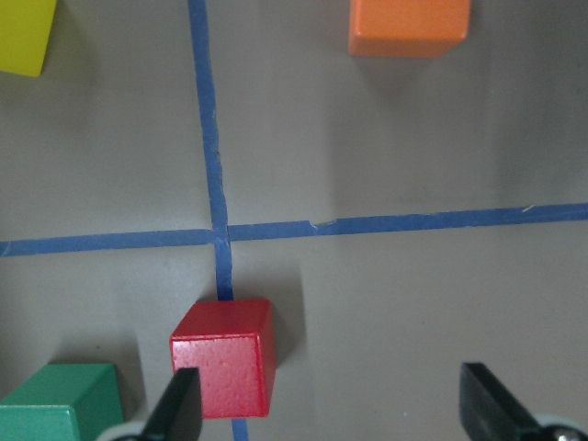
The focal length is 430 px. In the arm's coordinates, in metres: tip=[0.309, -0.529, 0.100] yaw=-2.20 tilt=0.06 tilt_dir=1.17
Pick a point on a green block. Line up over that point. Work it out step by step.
Green block: at (68, 401)
Spot straight below the gripper: (325, 292)
Gap right in the image ~ -0.145 m
Gap up in the image ~ -0.050 m
Image right, in the arm's axes = (cos(yaw), sin(yaw)) = (cos(-2.20), sin(-2.20)) = (-0.589, -0.808)
Image up, in the arm's axes = (-sin(yaw), cos(yaw)) = (0.808, -0.589)
Move = gap right * image right + gap up * image up = -0.145 * (-0.589, -0.808) + (-0.050) * (0.808, -0.589) = (0.045, 0.147) m
Target = tip + move = (0.309, -0.529) + (0.045, 0.147) = (0.354, -0.382) m
Distance to move = sqrt(0.045**2 + 0.147**2) = 0.154 m
Lined up to begin with (within 0.02 m)? 0.154 >= 0.02, so no
